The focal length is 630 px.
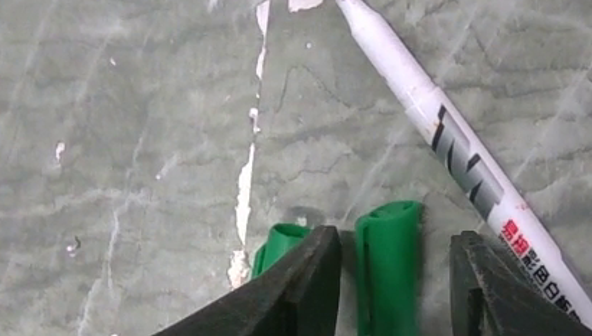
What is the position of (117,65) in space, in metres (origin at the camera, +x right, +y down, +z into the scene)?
(-0.042, -0.025, 0.162)

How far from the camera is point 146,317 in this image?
17.3cm

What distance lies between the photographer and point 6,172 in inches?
6.89

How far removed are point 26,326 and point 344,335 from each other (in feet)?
0.282

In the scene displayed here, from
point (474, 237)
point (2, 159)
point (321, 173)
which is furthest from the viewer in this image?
point (2, 159)

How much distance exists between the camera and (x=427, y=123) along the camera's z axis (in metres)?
0.136

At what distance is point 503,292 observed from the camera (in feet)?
0.317

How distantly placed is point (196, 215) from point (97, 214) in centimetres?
2.6

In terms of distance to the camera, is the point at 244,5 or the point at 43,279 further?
the point at 43,279

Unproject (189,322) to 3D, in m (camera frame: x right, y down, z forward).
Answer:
(-0.015, 0.023, 0.097)

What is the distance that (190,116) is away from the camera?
0.160 metres

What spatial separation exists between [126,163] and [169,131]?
1.4 centimetres

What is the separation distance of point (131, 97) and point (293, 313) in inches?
3.10

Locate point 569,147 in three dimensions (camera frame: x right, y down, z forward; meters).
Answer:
(0.064, -0.005, 0.137)

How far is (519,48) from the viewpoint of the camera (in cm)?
13.6

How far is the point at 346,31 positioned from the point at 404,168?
35 millimetres

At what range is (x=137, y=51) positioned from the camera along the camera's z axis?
0.160 metres

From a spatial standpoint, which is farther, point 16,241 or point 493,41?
point 16,241

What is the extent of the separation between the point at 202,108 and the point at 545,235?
87 millimetres

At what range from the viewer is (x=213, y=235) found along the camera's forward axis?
0.164 m

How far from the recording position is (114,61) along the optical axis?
0.162m

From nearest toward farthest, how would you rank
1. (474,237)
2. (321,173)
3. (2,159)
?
(474,237) < (321,173) < (2,159)

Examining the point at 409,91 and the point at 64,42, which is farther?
the point at 64,42
